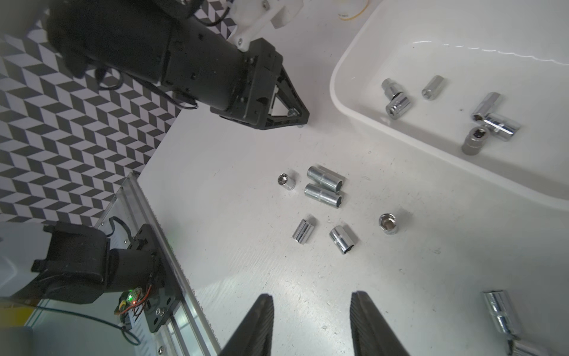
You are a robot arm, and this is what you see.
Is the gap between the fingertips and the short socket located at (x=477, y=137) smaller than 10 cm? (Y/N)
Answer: N.
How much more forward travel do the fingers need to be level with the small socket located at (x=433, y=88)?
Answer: Approximately 179 mm.
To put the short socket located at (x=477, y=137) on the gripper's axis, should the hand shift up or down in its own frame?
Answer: Up.
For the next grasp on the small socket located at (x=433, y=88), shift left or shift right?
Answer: Right.
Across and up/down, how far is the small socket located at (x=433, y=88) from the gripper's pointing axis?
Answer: 148 mm to the right; 78 mm up.
